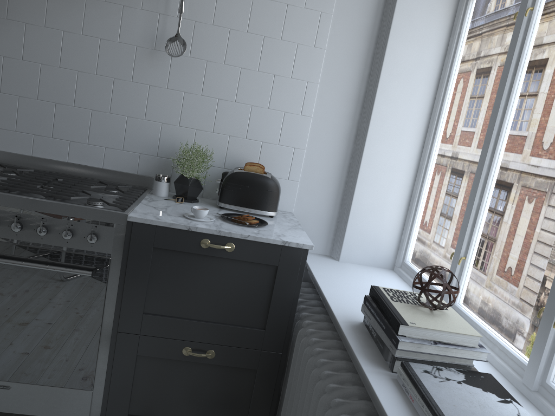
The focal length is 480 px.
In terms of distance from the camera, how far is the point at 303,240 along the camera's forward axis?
1949 millimetres

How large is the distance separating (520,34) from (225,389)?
5.89ft

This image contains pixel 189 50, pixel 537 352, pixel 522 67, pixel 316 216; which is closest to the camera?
pixel 537 352

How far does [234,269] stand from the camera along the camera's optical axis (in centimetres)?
191

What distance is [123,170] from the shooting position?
238 centimetres

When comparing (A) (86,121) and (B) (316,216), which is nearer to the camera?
(A) (86,121)

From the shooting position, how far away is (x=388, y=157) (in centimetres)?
242

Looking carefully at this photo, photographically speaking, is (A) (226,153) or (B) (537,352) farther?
(A) (226,153)

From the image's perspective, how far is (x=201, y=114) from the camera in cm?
237

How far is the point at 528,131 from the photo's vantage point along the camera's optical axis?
5.48ft

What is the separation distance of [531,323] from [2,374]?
1.94m

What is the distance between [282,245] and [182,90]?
97cm

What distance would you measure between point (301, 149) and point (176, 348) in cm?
114

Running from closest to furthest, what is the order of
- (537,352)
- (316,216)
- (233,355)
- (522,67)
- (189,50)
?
(537,352) → (522,67) → (233,355) → (189,50) → (316,216)

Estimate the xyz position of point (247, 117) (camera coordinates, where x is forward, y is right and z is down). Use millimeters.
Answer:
(2391, -147, -452)

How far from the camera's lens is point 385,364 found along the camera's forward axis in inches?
56.9

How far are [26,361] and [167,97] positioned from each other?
1.30 m

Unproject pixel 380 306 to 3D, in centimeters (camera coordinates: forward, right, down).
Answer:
(158, 34, 32)

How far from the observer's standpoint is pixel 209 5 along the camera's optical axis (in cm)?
227

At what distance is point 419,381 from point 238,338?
2.87 feet

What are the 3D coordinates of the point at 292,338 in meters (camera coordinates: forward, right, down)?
(2.04, 0.06, 0.55)

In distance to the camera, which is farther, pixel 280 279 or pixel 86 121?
pixel 86 121

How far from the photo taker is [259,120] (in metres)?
2.40
